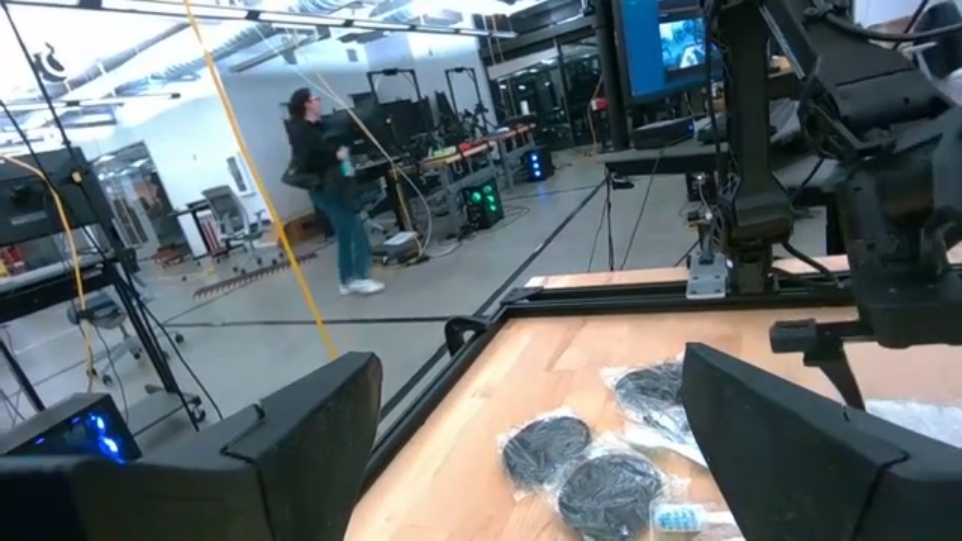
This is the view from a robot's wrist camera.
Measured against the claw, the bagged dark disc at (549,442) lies right.
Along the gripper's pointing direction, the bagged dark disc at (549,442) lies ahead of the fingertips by 30.0 cm.
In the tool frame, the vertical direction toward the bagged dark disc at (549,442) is down.
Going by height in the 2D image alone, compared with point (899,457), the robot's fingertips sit higher.
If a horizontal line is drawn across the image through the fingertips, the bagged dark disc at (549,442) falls below it.
